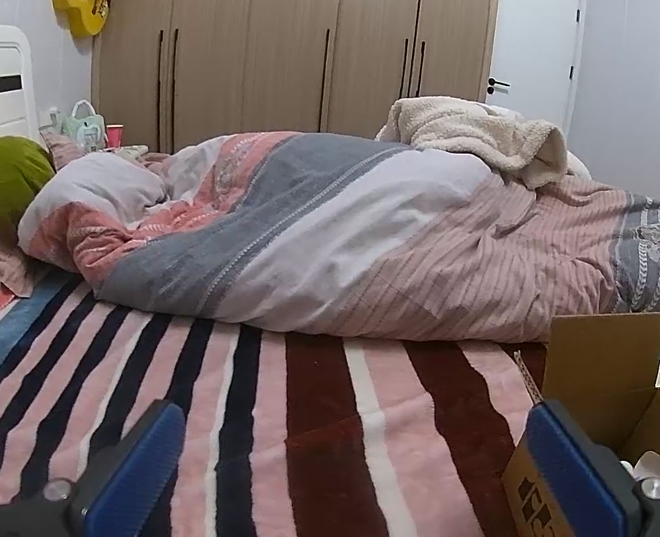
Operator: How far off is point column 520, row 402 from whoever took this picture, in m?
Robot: 0.408
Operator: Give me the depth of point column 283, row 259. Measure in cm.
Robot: 51.6
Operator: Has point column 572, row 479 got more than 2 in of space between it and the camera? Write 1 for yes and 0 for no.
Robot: 1
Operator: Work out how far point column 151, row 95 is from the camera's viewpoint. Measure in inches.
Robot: 72.9
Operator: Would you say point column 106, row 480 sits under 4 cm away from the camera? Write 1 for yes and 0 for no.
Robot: 0
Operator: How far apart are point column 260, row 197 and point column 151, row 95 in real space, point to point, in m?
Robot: 1.653
